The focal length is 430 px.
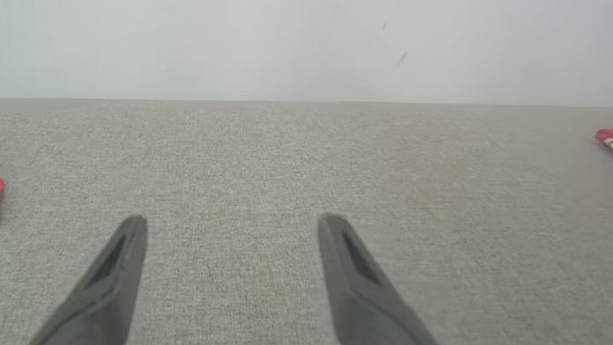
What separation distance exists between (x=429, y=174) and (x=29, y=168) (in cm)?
25.8

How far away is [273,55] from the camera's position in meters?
0.543

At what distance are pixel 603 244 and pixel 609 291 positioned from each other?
0.131ft

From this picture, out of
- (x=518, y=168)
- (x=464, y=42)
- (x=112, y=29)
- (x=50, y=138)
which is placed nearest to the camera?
(x=50, y=138)

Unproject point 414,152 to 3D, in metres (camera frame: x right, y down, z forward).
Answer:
(0.074, -0.013, 0.322)

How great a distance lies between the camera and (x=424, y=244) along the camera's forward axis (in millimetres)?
232

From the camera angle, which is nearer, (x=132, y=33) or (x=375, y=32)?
(x=132, y=33)

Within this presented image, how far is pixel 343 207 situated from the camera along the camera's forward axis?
9.83 inches

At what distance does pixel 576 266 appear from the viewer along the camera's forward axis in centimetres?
23.7

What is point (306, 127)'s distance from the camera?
34.6 cm

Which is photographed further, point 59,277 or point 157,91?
point 157,91

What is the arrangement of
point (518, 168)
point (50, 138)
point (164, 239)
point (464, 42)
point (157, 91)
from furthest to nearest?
point (464, 42) → point (157, 91) → point (518, 168) → point (50, 138) → point (164, 239)

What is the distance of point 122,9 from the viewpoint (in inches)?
18.75

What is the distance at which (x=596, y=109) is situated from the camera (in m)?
0.482

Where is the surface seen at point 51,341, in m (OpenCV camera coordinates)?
(-0.043, 0.029, 0.063)

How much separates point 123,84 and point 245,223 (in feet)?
1.228

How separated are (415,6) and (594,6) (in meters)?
0.234

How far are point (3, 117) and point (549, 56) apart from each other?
64.7 cm

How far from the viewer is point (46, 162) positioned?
25.4 centimetres

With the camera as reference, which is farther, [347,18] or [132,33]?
[347,18]

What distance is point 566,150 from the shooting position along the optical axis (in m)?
0.359

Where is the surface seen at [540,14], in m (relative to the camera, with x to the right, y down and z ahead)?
(0.284, -0.194, 0.596)

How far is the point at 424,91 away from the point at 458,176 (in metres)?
0.336
